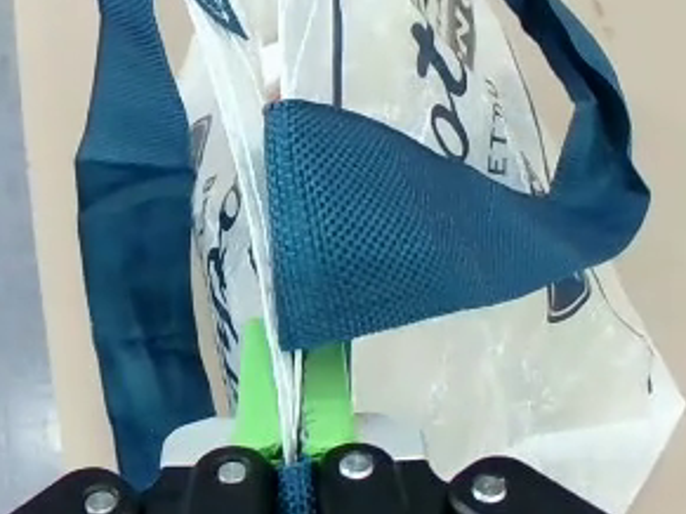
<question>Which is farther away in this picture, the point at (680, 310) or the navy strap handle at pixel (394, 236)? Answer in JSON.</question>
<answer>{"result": "point at (680, 310)"}</answer>
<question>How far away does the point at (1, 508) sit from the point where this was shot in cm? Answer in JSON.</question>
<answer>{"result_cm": 138.3}</answer>
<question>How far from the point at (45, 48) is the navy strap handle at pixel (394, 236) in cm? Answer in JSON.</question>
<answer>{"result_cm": 39.0}</answer>
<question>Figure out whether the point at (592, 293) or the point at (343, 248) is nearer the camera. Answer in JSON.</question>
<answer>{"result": "point at (343, 248)"}</answer>
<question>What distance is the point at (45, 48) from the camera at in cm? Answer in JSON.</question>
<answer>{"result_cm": 45.9}</answer>
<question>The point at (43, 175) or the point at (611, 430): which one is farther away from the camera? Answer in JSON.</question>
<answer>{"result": "point at (43, 175)"}</answer>
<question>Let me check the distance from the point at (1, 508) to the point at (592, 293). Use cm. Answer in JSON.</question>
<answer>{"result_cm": 129.8}</answer>
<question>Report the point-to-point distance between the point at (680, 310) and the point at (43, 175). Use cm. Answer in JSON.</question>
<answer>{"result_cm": 34.1}</answer>
